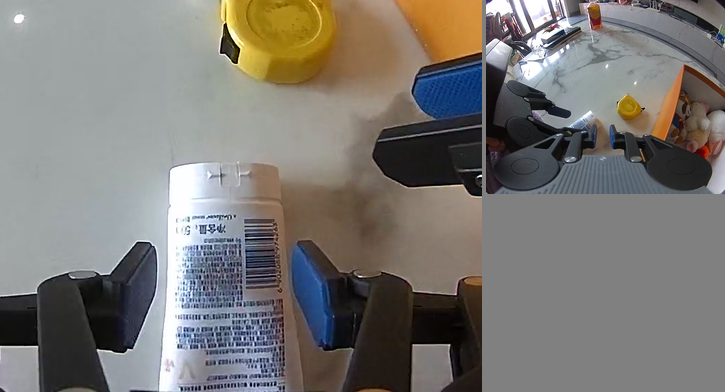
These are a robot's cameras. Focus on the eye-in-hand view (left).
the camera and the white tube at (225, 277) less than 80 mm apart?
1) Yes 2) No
2
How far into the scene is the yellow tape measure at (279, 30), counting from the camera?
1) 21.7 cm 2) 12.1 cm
1
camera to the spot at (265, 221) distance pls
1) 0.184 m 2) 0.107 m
1
